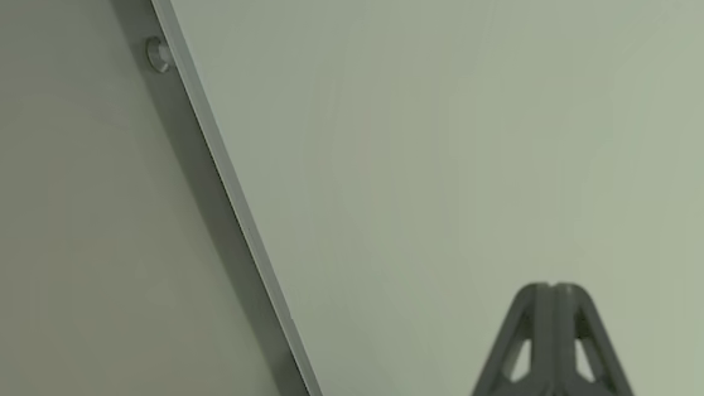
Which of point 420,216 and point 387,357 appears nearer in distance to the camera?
point 420,216

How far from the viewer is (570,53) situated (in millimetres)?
547

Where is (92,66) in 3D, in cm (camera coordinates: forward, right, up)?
(67.1, -23.1, 11.9)

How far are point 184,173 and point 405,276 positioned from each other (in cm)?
27.0

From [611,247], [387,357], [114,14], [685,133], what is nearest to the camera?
[685,133]

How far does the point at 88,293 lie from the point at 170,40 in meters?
0.251

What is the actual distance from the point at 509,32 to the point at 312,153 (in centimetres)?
24.4

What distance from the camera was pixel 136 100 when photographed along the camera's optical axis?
722 mm

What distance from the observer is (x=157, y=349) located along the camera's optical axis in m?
0.710

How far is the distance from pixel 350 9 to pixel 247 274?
1.314 ft

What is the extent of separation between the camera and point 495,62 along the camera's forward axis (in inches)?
22.73

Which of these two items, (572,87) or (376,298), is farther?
(376,298)

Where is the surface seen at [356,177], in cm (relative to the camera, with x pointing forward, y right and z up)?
(68.8, 0.7, 2.2)

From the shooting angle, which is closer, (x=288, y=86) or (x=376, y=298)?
(x=288, y=86)

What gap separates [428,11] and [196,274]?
40.5 centimetres

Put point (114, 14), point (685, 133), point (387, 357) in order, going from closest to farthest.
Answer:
point (685, 133) → point (114, 14) → point (387, 357)

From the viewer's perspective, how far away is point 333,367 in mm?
846

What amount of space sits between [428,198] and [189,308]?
0.300 metres

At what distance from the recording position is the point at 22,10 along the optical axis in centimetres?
60.9

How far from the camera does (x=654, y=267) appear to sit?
2.036 ft

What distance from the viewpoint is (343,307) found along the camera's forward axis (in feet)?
2.582

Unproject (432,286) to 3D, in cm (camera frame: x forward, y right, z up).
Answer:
(73.0, 9.2, -10.4)

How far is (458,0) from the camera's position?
56.3cm
